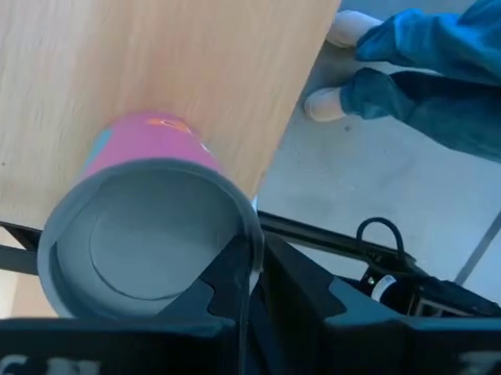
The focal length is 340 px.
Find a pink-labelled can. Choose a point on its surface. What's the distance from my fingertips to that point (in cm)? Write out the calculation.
Where the fingertips would meet: at (251, 249), depth ≈ 11.0 cm
Pink-labelled can: at (144, 223), depth ≈ 11.6 cm
Ahead = object depth − fingertip depth = 11.6 − 11.0 = 0.6 cm
Right of the fingertips ≈ -3.6 cm
Down from the fingertips ≈ -0.8 cm
Distance = √(ahead² + right² + down²) = √(0.6² + (-3.6)² + (-0.8)²) = 3.7 cm
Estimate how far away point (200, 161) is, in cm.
9.3
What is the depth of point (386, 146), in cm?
132.9
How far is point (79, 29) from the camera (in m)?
0.15
